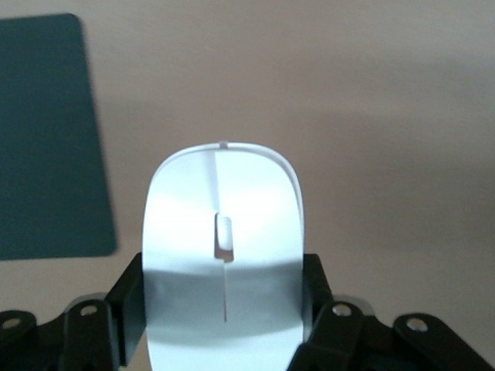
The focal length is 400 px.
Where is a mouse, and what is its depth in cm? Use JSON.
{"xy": [223, 259], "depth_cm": 13.7}
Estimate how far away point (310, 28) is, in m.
0.30
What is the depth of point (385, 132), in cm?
32.2
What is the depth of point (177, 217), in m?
0.14
